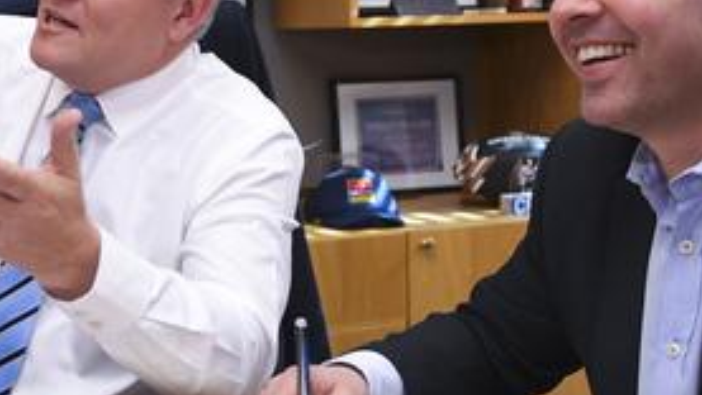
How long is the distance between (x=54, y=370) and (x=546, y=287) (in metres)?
0.57

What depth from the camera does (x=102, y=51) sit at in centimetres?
172

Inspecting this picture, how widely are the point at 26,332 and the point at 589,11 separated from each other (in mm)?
741

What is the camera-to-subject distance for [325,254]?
2752mm

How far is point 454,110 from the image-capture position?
11.4ft

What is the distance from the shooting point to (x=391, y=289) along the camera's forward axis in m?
2.84

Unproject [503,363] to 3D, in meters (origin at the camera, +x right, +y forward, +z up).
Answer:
(0.16, 1.51, -0.18)

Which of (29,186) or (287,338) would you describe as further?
(287,338)

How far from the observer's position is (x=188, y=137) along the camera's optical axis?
173cm

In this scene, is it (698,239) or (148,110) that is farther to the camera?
(148,110)

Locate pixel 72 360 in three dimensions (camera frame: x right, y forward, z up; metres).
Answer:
(-0.32, 1.60, -0.19)

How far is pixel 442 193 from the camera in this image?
11.2 feet

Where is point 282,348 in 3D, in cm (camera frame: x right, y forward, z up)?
(-9, 178, -19)

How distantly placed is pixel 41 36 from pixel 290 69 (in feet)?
5.16

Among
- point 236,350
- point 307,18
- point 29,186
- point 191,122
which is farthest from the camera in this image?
point 307,18

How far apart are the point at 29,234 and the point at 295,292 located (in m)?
0.58

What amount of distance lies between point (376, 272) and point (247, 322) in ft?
4.48

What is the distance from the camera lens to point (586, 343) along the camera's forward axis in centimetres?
143

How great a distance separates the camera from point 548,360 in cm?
153

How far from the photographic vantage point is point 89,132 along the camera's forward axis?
1.74 metres

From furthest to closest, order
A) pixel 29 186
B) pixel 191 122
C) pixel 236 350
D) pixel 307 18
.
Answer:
pixel 307 18 → pixel 191 122 → pixel 236 350 → pixel 29 186

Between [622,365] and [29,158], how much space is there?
82cm

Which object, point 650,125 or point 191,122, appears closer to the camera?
point 650,125
